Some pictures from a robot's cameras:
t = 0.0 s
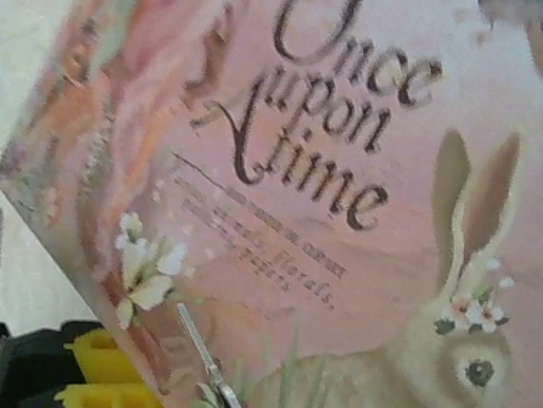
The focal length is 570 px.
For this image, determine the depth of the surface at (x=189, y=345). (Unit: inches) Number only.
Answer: 6.1
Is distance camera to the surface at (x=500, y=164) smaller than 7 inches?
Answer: Yes
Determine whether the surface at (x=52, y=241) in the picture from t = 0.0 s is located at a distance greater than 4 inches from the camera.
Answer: Yes
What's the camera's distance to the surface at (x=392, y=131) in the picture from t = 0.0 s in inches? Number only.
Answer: 5.0
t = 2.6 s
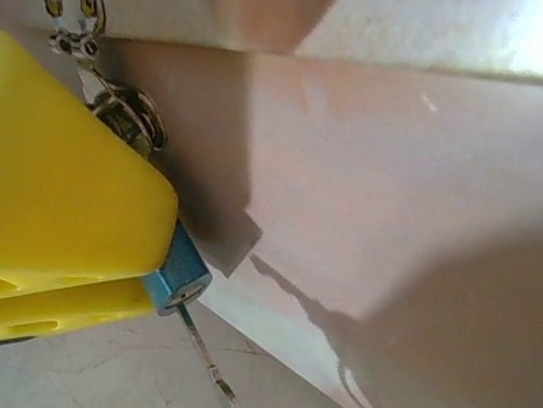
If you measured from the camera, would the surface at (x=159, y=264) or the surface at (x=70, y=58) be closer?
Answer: surface at (x=159, y=264)
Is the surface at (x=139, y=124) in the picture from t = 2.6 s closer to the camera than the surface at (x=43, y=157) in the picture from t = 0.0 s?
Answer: Yes
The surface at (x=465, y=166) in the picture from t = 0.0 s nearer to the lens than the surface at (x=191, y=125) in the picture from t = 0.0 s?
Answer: Yes
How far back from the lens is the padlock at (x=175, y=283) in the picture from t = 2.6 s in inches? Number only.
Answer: 3.9
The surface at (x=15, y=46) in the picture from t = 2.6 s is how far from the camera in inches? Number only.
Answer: 3.0
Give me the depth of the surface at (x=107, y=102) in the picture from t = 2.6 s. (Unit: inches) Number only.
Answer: 4.1
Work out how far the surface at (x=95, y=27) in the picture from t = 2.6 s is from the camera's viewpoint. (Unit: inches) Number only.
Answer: 3.6
